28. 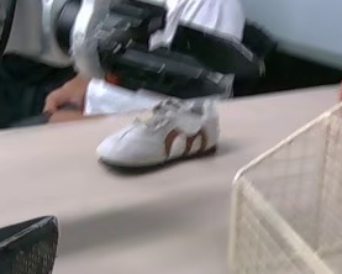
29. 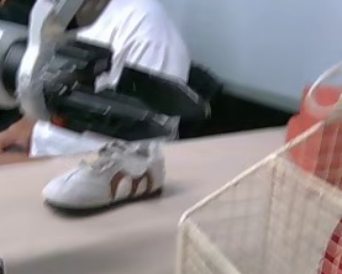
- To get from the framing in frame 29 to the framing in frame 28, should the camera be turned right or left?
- Left.
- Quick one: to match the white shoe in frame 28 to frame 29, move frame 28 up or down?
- Down.
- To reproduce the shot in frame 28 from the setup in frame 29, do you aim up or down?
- Down.
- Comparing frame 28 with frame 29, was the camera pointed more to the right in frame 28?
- No.
